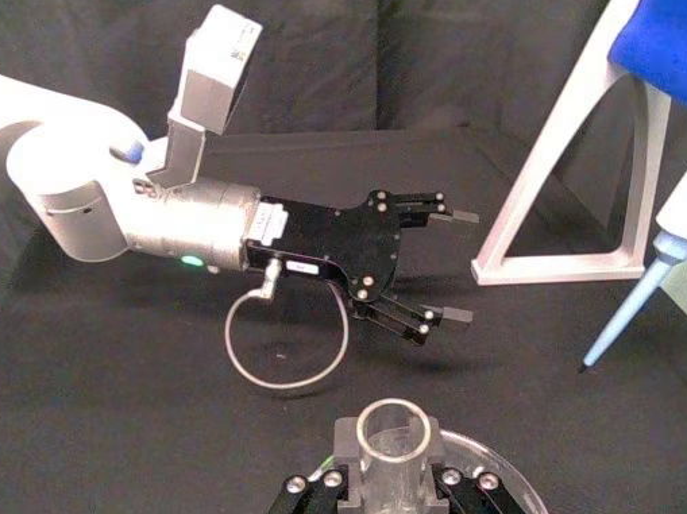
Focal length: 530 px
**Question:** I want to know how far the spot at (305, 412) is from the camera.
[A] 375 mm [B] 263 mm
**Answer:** A

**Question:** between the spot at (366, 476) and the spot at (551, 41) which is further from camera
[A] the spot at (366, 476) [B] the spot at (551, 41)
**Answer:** B

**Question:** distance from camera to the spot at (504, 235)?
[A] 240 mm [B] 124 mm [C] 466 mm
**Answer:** C

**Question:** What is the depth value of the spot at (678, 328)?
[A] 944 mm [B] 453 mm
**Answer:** B

